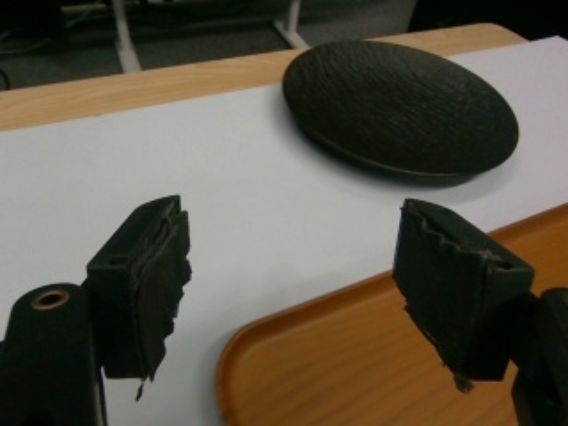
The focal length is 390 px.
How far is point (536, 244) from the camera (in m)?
0.268
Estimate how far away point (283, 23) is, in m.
1.850
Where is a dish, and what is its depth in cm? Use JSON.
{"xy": [402, 105], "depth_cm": 36.0}
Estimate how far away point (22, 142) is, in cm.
30.2
